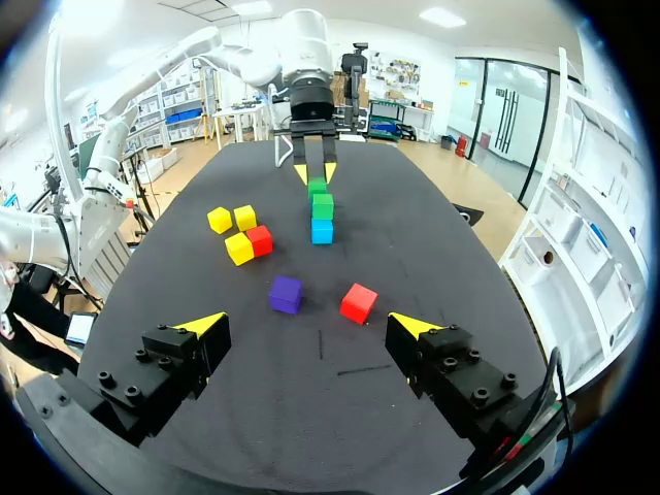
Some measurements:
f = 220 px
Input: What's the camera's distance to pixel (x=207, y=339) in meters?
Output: 0.08
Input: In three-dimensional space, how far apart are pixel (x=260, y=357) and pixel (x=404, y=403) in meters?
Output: 0.15
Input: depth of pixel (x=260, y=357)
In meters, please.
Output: 0.20
